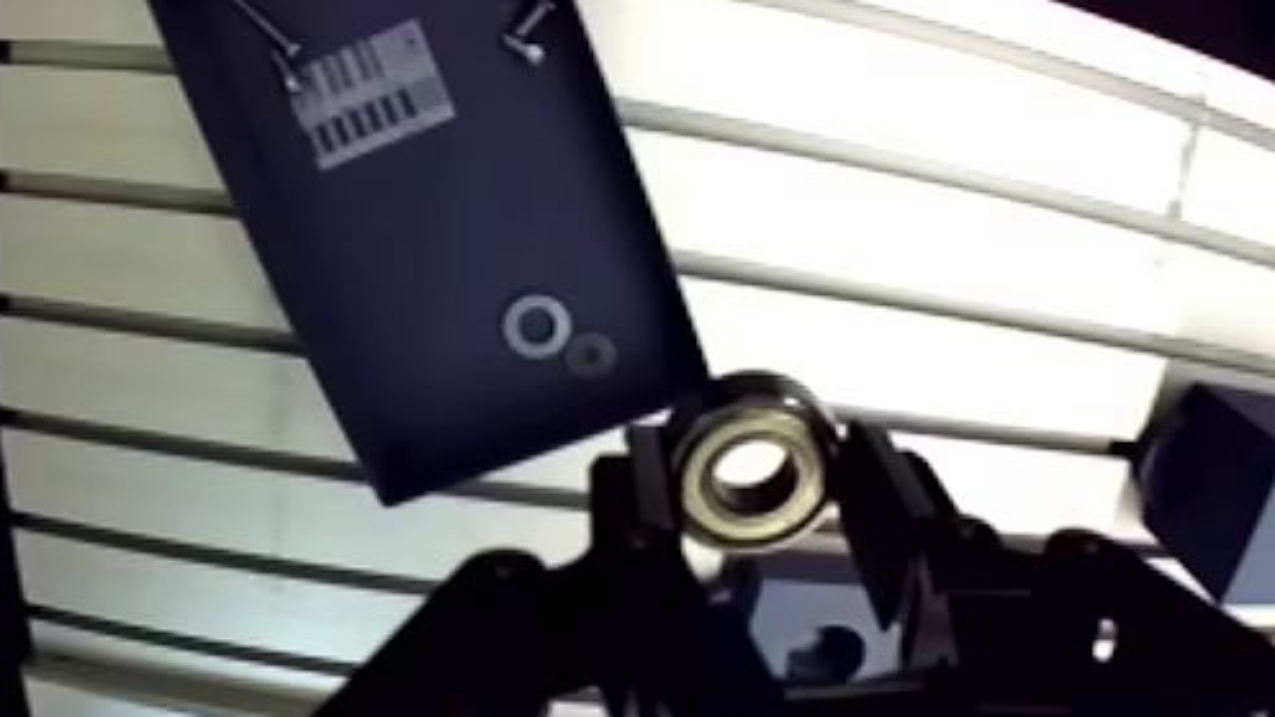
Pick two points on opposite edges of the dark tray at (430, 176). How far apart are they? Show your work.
True size ≈ 12.8 cm
Edge pixels: (251, 235), (606, 92)
Apparent size = √((606 − 251)² + (235 − 92)²) = 383 px
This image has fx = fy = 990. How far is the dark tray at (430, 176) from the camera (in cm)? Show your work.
Distance from the camera = focal length × true size / apparent size = 990 × 12.8 / 383 = 33.1 cm
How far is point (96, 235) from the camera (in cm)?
33.5
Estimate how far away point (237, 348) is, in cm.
35.5
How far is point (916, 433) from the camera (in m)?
0.383
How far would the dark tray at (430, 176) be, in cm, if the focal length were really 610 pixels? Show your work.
Distance from the camera = focal length × true size / apparent size = 610 × 12.8 / 383 = 20.4 cm
